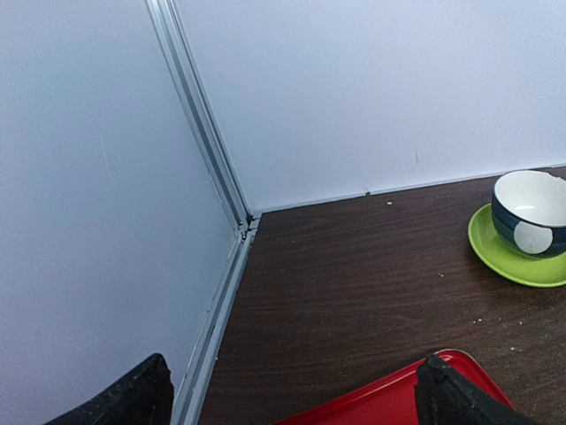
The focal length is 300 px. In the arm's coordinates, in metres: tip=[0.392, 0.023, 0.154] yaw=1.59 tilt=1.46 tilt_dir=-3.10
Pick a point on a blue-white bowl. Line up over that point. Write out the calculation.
Blue-white bowl: at (529, 198)
Going straight down, the gripper lands: below the picture
Offset right in the picture: about 0.268 m
Offset up in the picture: about 0.199 m
Picture right, in the arm's axes = (cos(yaw), sin(yaw)) = (cos(1.59), sin(1.59)) = (-0.019, 1.000)
Picture up, in the arm's axes = (-sin(yaw), cos(yaw)) = (-1.000, -0.019)
Move = offset right * picture right + offset up * picture up = 0.268 * (-0.019, 1.000) + 0.199 * (-1.000, -0.019) = (-0.204, 0.264) m
Goal = tip + move = (0.392, 0.023) + (-0.204, 0.264) = (0.188, 0.287) m
Distance to move = sqrt((-0.204)^2 + 0.264^2) = 0.334 m
Already lined up (within 0.02 m)? 0.334 >= 0.02, so no
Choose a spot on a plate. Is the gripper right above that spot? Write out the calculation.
Plate: at (533, 272)
Going straight down, the gripper lands: below the picture
Offset right in the picture: about 0.223 m
Offset up in the picture: about 0.121 m
Picture right, in the arm's axes = (cos(yaw), sin(yaw)) = (cos(1.59), sin(1.59)) = (-0.019, 1.000)
Picture up, in the arm's axes = (-sin(yaw), cos(yaw)) = (-1.000, -0.019)
Move = offset right * picture right + offset up * picture up = 0.223 * (-0.019, 1.000) + 0.121 * (-1.000, -0.019) = (-0.125, 0.221) m
Goal = tip + move = (0.392, 0.023) + (-0.125, 0.221) = (0.267, 0.244) m
Distance to move = sqrt((-0.125)^2 + 0.221^2) = 0.254 m
Lined up (within 0.02 m)? 0.254 >= 0.02, so no
